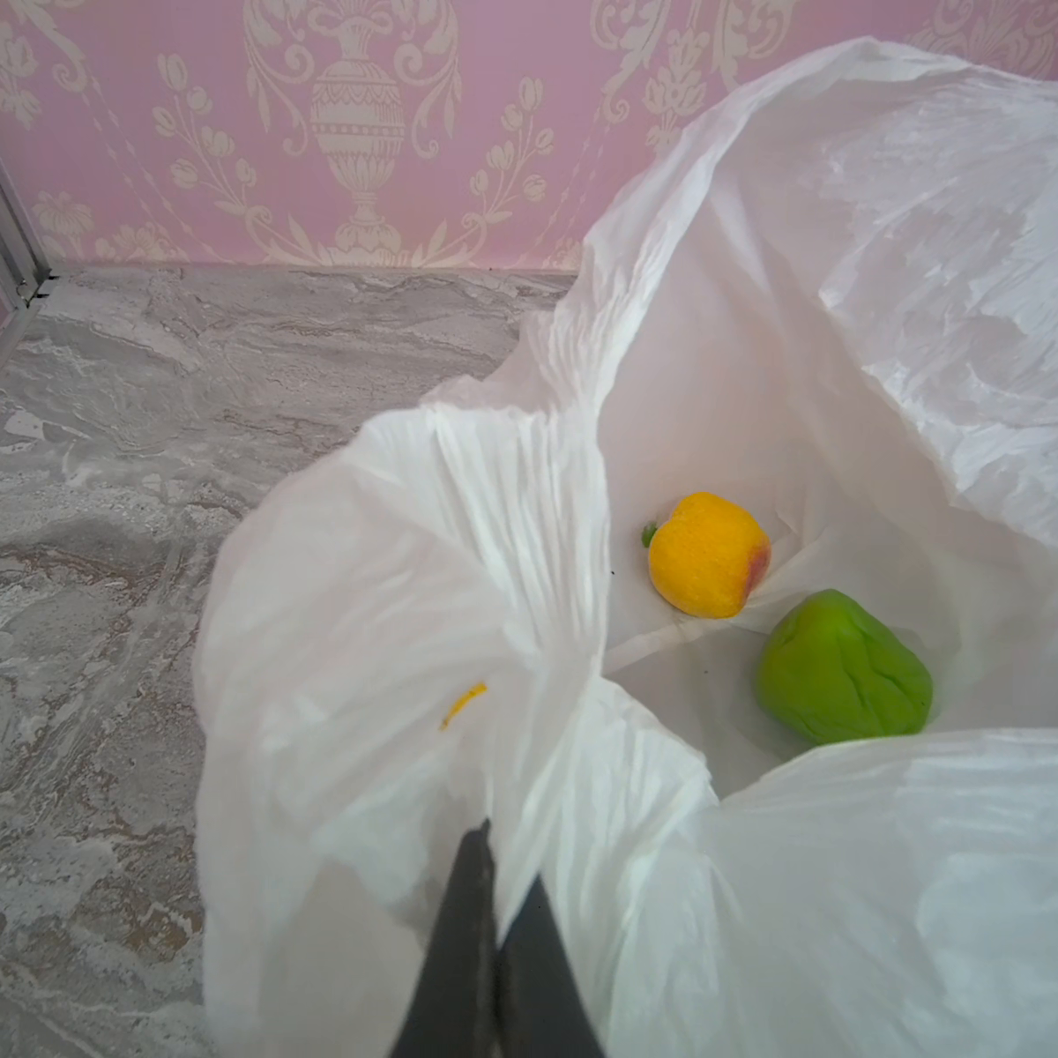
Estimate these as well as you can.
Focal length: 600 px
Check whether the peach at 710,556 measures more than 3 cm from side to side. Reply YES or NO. YES
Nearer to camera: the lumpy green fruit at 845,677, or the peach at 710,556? the lumpy green fruit
